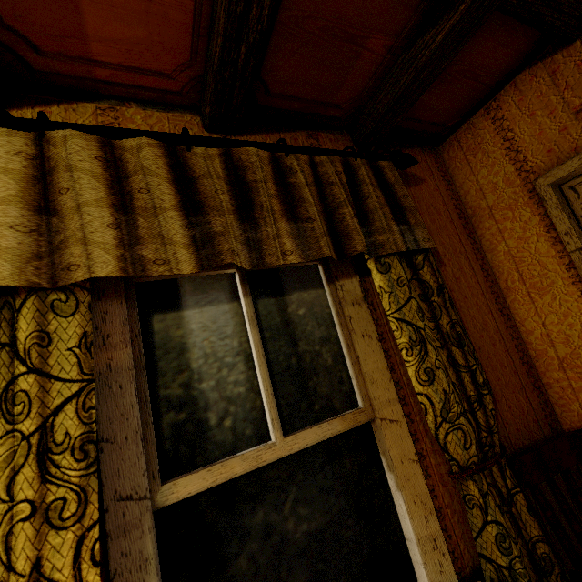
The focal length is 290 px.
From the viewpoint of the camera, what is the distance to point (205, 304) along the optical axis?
114cm

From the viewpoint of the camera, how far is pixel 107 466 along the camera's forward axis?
802 mm

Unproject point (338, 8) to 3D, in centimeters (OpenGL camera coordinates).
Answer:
(18, 106, -109)

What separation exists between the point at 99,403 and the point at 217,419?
1.22ft

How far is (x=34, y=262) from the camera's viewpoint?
0.73 meters

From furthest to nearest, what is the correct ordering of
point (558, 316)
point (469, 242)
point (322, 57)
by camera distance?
1. point (469, 242)
2. point (558, 316)
3. point (322, 57)

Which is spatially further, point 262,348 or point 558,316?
point 558,316

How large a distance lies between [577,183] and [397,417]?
4.71ft

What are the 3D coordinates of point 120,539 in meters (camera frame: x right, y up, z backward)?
(-0.45, -0.66, -0.77)

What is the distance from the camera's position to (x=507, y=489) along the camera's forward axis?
3.80 feet

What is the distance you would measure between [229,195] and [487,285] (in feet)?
5.30

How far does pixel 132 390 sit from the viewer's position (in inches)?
35.4

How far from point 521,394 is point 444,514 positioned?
2.69 ft

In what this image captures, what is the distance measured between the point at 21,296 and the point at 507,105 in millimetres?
2361

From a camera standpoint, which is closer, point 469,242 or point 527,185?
point 527,185

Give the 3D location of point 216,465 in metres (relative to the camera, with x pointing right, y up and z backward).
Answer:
(-0.24, -0.57, -0.95)

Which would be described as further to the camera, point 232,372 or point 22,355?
point 232,372

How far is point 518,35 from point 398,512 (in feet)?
7.29

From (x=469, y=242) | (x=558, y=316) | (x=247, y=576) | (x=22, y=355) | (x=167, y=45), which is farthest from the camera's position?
(x=469, y=242)

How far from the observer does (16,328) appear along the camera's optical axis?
0.71 meters

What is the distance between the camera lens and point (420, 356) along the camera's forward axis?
3.87 ft

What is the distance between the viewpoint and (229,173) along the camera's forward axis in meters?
1.06

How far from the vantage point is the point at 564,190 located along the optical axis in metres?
1.47
